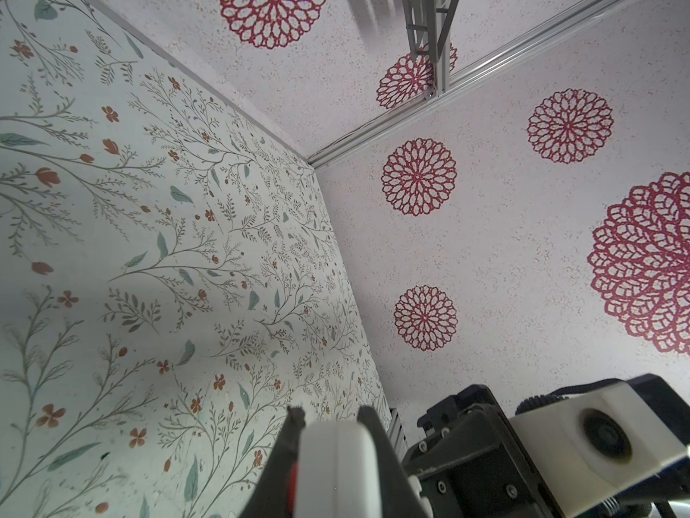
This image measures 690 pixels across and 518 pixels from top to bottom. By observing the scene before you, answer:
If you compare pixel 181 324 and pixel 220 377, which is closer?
pixel 181 324

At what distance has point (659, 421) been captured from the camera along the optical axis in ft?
0.44

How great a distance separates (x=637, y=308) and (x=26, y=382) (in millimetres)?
1000

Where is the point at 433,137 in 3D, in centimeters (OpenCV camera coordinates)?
(24.6, -32.1, 81.9)

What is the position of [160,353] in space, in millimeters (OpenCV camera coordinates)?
(-174, 83, 267)

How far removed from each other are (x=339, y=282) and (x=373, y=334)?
0.21 meters

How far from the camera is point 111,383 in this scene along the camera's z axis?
22.3 centimetres

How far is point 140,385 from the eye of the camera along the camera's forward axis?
0.795 ft

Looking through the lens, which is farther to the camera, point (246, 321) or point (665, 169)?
point (665, 169)

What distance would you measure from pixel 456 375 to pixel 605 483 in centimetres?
70.2

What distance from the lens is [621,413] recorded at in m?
0.14

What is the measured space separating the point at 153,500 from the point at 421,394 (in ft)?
2.38

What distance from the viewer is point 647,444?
13.0cm

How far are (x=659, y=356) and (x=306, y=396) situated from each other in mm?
784

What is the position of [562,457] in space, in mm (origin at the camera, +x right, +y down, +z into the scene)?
(120, 103, 165)

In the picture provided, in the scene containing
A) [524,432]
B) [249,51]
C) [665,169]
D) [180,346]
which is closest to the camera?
[524,432]

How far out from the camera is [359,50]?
1.953ft

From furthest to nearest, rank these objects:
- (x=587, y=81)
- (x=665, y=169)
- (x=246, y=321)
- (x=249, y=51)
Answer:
(x=587, y=81)
(x=665, y=169)
(x=249, y=51)
(x=246, y=321)

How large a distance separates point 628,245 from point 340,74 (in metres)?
0.75

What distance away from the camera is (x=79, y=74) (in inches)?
11.00

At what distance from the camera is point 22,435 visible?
0.17m

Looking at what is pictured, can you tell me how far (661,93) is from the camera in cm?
66.8

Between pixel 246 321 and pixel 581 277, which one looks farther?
pixel 581 277
